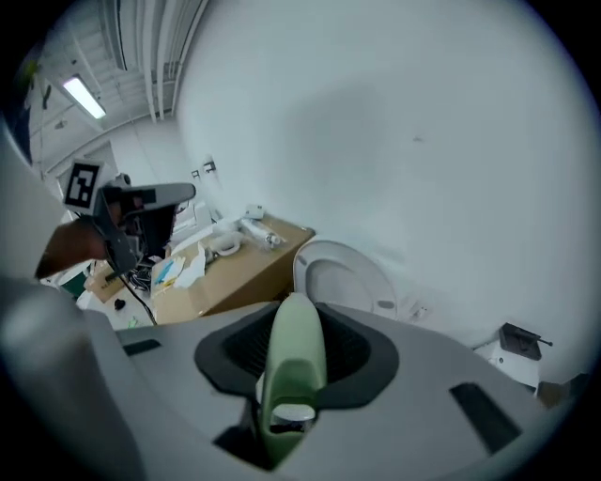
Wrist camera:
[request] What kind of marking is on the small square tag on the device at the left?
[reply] A black-and-white fiducial marker pattern
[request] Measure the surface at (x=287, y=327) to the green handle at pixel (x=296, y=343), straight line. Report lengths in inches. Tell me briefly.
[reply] 0.5 inches or so.
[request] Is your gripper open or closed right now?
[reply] It looks closed around a green object.
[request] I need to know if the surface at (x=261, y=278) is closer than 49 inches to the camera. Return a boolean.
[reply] true
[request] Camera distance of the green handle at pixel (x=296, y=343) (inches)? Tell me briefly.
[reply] Roughly 3.0 inches.
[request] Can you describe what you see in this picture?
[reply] A wide-angle view from a gripper holding a pale green object, with a white wall, a cardboard box with items on top, a toilet seat-like white oval, and a hand holding another gripper-like device at the left.
